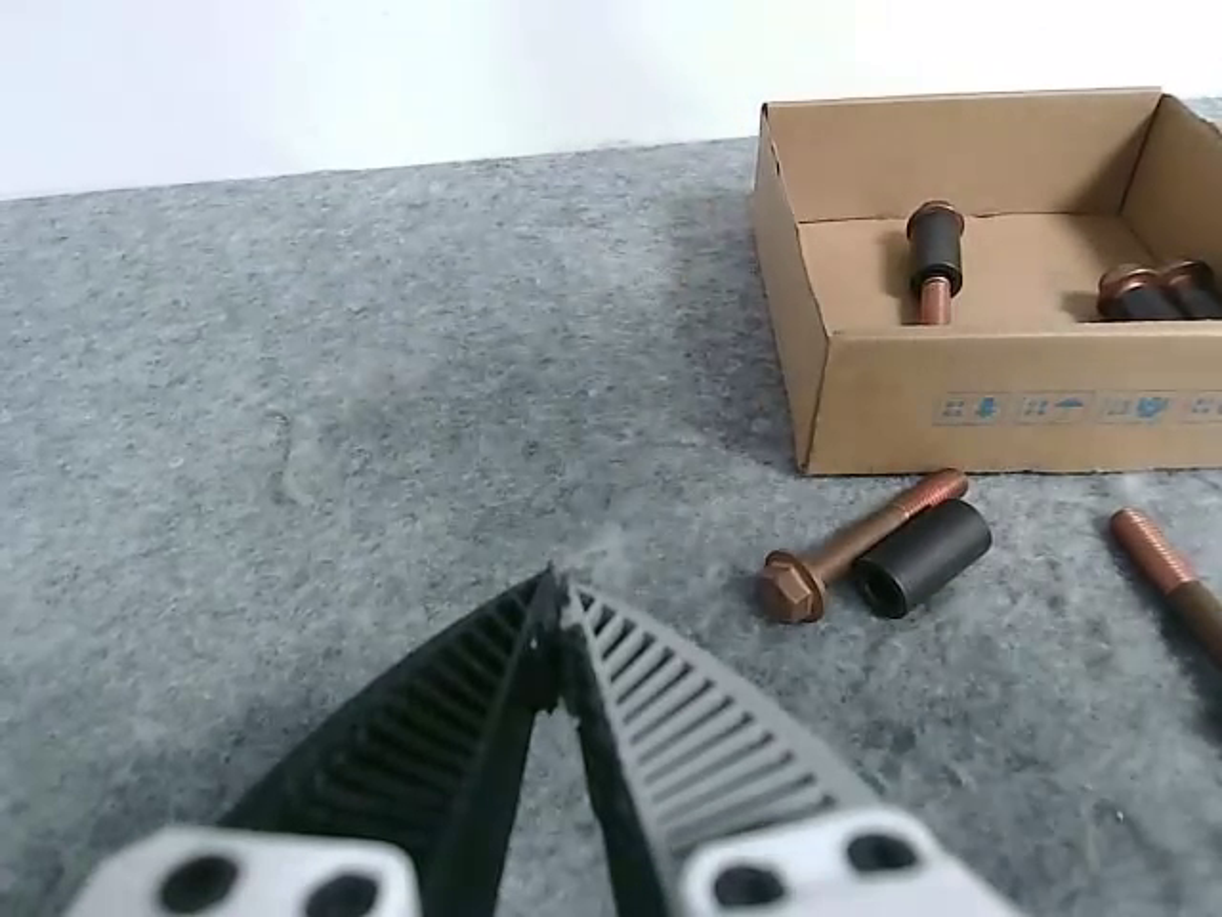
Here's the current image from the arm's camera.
I'm about to grab the black sleeve @ [921, 558]. How wide is it?
Options: 1.7 cm | 3.7 cm
Answer: 1.7 cm
how long is the black sleeve @ [921, 558] actually, not in the image
Options: 3.7 cm | 5.2 cm | 7.3 cm
Answer: 3.7 cm
Find the distance between the black sleeve @ [921, 558] and the camera.
Options: 21.7 cm | 11.1 cm
Answer: 21.7 cm
